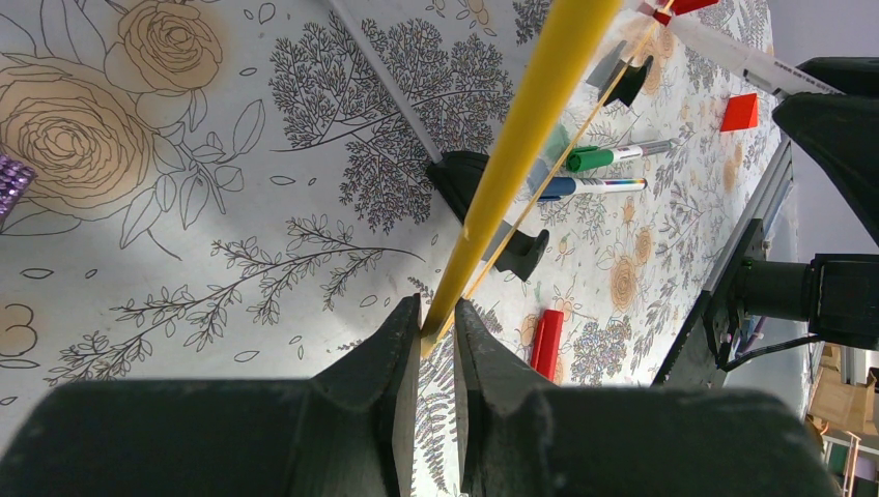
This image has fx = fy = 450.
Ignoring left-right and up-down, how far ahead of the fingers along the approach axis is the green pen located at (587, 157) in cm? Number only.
14.2
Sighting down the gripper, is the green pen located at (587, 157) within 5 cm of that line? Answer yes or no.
no
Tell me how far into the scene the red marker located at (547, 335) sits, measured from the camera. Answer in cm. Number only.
26.1
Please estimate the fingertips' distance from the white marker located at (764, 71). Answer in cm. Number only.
14.1
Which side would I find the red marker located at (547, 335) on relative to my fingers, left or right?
right
